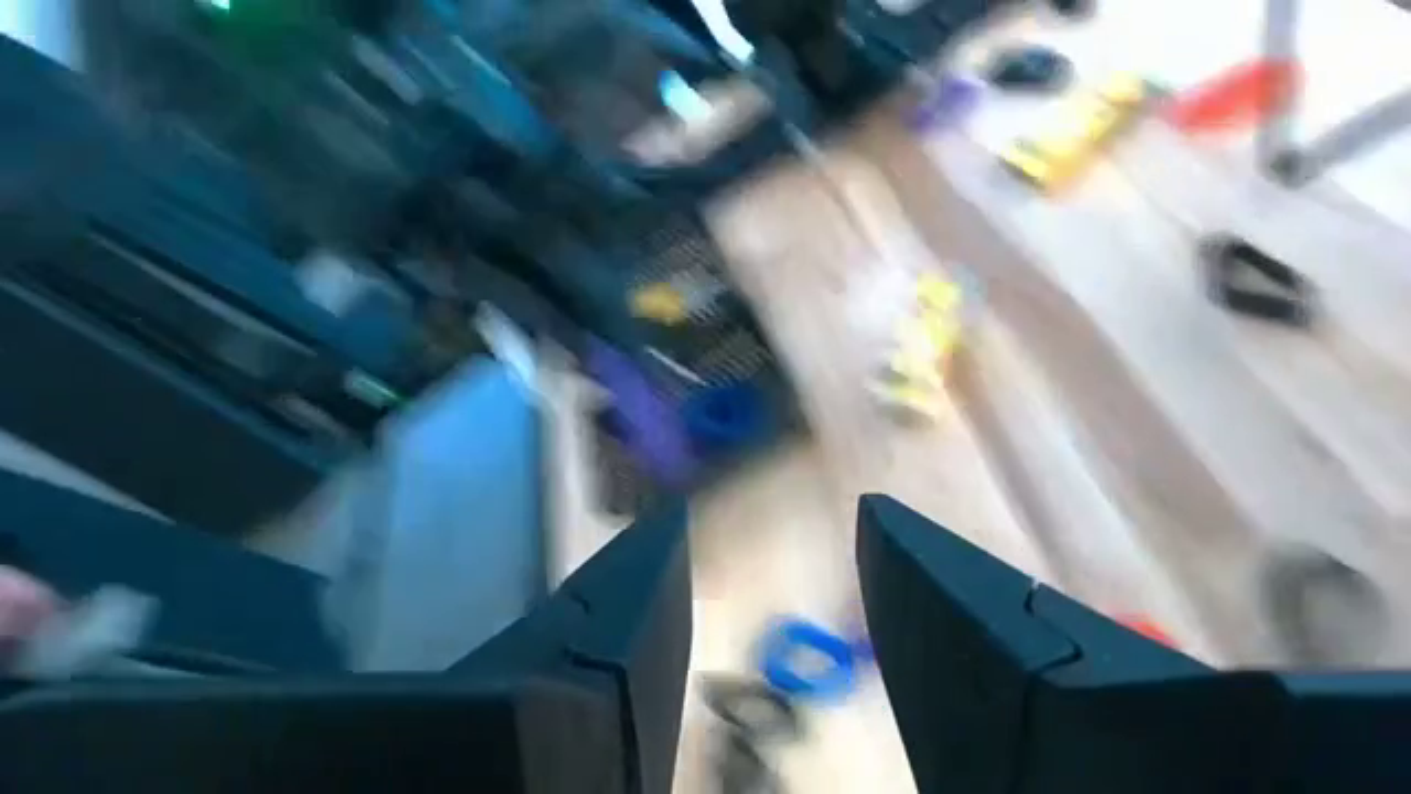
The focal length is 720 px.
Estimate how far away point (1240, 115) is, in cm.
41.8
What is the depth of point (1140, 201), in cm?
42.8
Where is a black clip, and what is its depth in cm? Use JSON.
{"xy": [1282, 305], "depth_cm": 35.0}
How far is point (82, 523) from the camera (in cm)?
174.9
